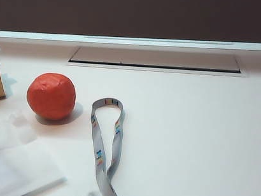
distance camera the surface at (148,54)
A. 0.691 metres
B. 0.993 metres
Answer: A
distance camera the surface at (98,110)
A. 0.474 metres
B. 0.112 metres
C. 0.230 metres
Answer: A
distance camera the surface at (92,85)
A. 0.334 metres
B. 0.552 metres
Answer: B
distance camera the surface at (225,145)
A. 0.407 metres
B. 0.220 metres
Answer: A
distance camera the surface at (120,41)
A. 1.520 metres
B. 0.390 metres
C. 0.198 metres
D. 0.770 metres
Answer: D
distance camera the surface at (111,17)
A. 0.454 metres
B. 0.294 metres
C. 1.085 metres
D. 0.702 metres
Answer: D
